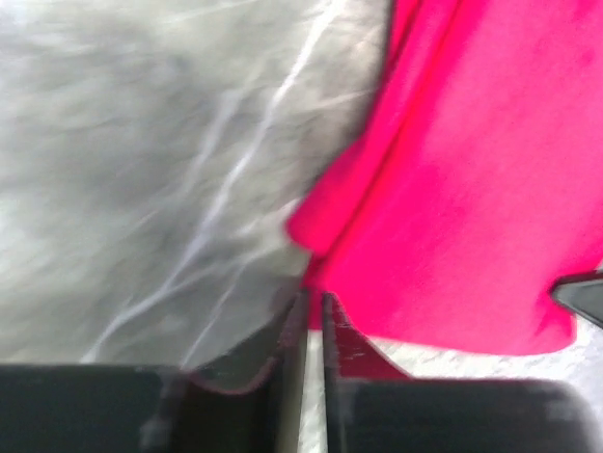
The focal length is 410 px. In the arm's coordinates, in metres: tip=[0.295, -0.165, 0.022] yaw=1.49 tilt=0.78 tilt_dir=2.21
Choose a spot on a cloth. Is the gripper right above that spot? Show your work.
Cloth: at (509, 153)
Going straight down, the gripper lands at: (295, 286)
Error right in the picture ≈ 0.107 m
Error up in the picture ≈ 0.045 m
Picture right, in the arm's axes = (cos(yaw), sin(yaw)) = (cos(1.49), sin(1.49)) = (0.081, 0.997)
Picture up, in the arm's axes = (-sin(yaw), cos(yaw)) = (-0.997, 0.081)
Move = error right × picture right + error up × picture up = 0.107 × (0.081, 0.997) + 0.045 × (-0.997, 0.081) = (-0.036, 0.110) m
New position = tip + move = (0.295, -0.165) + (-0.036, 0.110) = (0.259, -0.055) m
Distance to move = √((-0.036)² + 0.110²) = 0.116 m
Lined up (within 0.02 m)? 0.116 ≥ 0.02, so no
